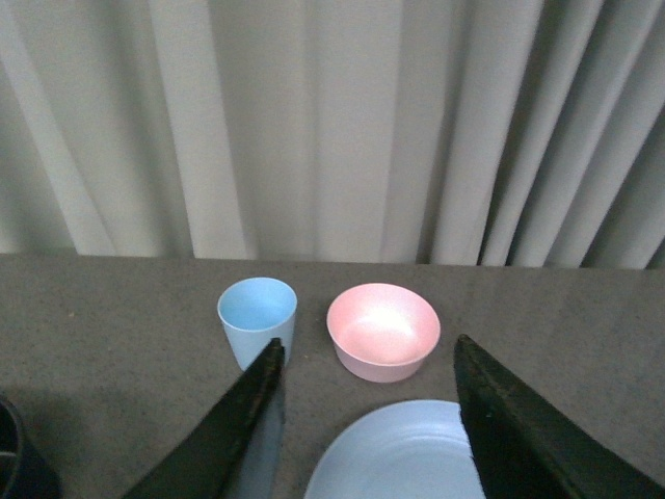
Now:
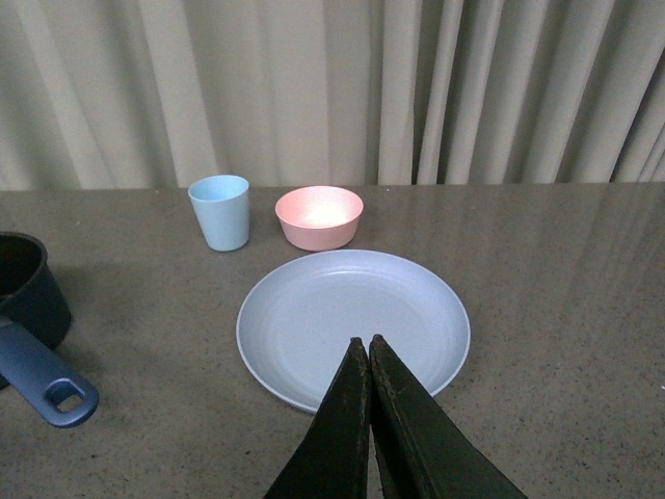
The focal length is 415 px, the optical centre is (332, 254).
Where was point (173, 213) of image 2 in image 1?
[190, 302]
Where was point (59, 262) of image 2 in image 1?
[46, 387]
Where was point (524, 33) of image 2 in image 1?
[645, 103]
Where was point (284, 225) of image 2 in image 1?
[340, 352]
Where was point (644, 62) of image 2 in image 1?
out of view
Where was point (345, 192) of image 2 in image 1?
[413, 298]
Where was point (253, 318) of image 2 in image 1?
out of view
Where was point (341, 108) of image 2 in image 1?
[403, 178]
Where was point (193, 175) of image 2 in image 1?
[214, 244]
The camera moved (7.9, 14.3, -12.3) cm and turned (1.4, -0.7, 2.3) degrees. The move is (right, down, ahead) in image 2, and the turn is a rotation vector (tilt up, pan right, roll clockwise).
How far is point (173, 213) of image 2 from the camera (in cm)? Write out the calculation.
Same point in image 1: (190, 302)
Lens distortion: small
Corrected for the turn = (190, 302) rotated by (-1.4, 0.7, -2.3) degrees = (197, 318)
Disparity in y = 318 - 213 = 105 px
Pixels from centre = 318 - 254 = 64 px
Depth = (focal length · move down - pixels from centre · move ahead) / disparity = (415 · 14.3 - 64 · (-12.3)) / 105 = (5934.5 - (-787.2)) / 105 = 6721.7 / 105 = 64.0 cm
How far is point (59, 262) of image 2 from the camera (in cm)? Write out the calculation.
Same point in image 1: (46, 387)
Lens distortion: small
Corrected for the turn = (46, 387) rotated by (-1.4, 0.7, -2.3) degrees = (57, 408)
Disparity in y = 408 - 262 = 146 px
Pixels from centre = 408 - 254 = 154 px
Depth = (focal length · move down - pixels from centre · move ahead) / disparity = (415 · 14.3 - 154 · (-12.3)) / 146 = (5934.5 - (-1894.2)) / 146 = 7828.7 / 146 = 53.6 cm
